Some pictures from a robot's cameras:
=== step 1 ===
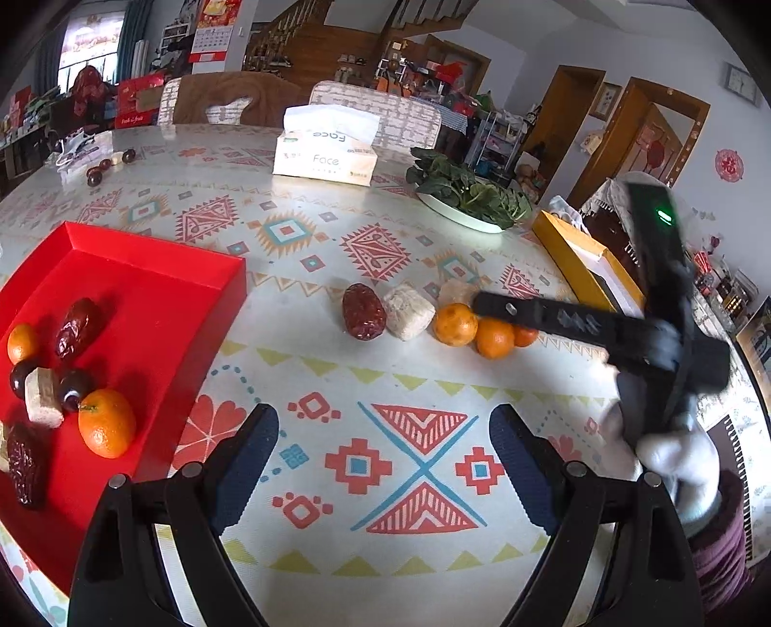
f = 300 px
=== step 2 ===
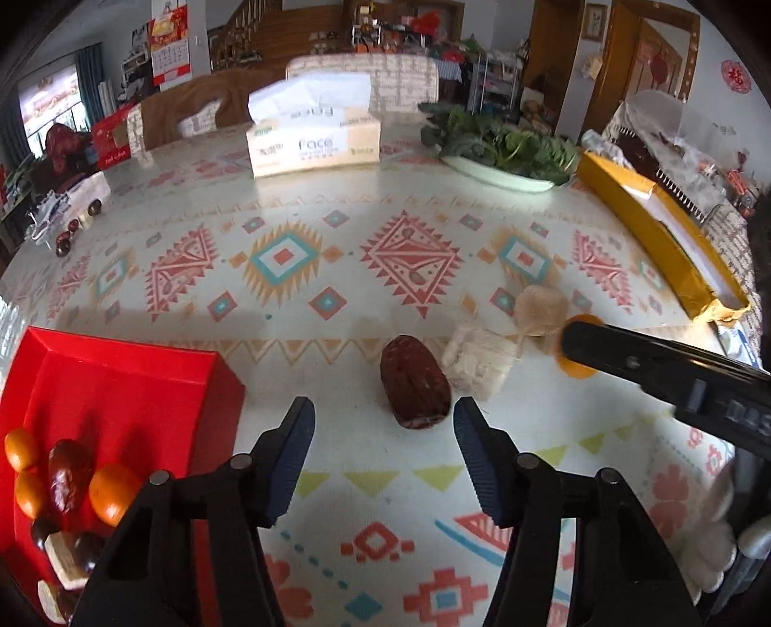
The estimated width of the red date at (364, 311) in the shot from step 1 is 2.8 cm.
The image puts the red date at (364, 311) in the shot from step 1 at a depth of 19.6 cm.
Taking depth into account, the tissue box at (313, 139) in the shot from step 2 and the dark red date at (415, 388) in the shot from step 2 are 26.3 cm apart.
